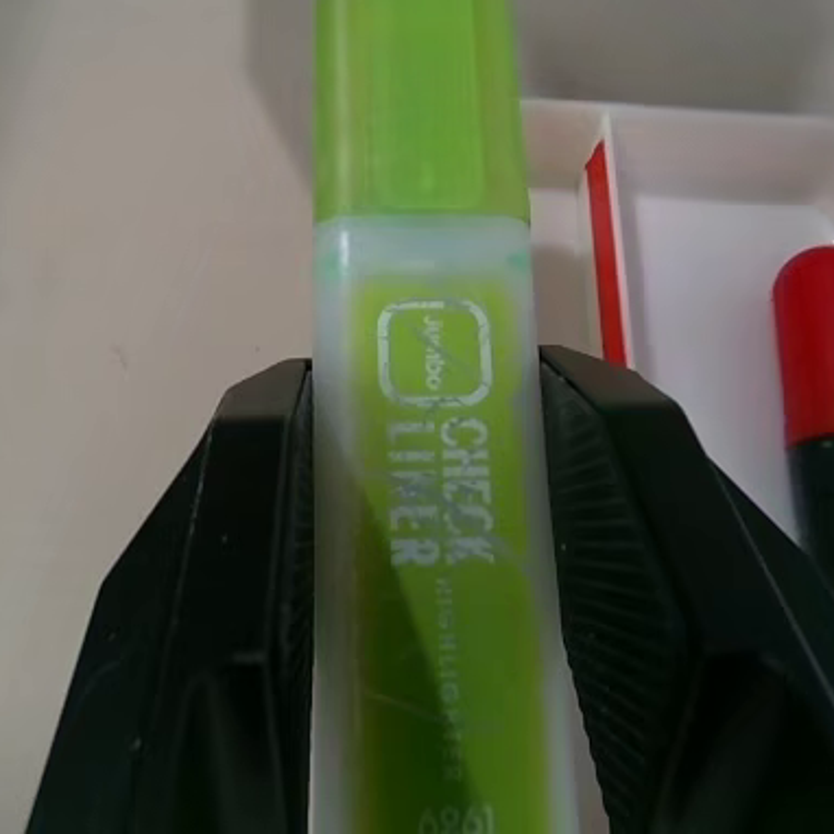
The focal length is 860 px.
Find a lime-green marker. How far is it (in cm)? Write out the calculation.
Pixel: (420, 223)
Edge pixels: (315, 401), (540, 401)
Size in the image = 540 - 315 = 225 px
Real size: about 2.3 cm
Depth = focal length * real size / size in the image = 860 * 2.3 / 225 = 8.8 cm
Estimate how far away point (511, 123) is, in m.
0.102
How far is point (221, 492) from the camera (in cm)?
7.1
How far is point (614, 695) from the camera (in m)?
0.071
